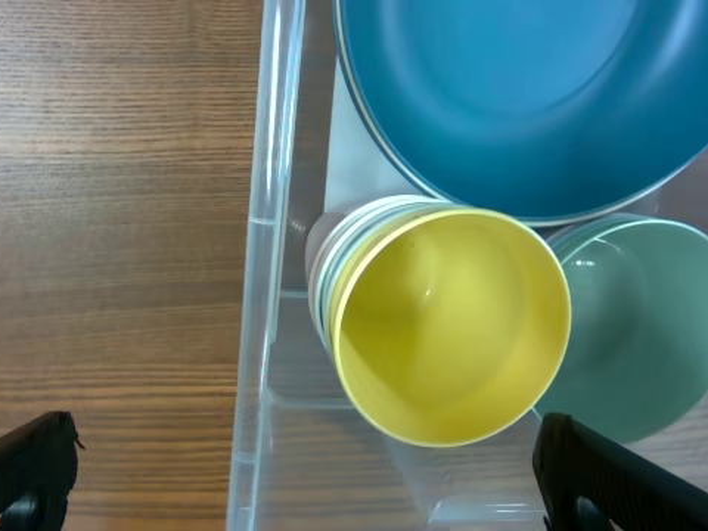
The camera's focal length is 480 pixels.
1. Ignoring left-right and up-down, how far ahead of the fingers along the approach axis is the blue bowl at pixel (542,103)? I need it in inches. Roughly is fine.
8 in
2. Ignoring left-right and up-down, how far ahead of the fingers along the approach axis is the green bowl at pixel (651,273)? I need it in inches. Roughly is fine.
7 in
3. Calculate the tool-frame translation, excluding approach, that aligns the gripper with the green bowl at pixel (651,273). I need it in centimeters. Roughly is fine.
20 cm to the right; 5 cm down
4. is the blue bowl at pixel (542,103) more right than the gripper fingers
yes
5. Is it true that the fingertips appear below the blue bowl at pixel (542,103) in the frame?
yes
